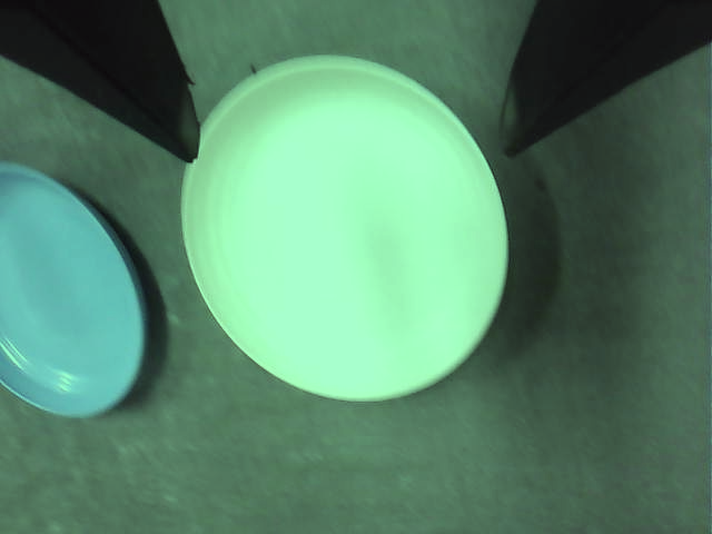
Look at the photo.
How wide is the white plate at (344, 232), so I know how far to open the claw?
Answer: Just about 20.2 cm.
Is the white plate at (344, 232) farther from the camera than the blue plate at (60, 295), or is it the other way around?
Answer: The blue plate is deeper.
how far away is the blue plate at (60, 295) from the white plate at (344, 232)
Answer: Somewhere around 25.0 cm.
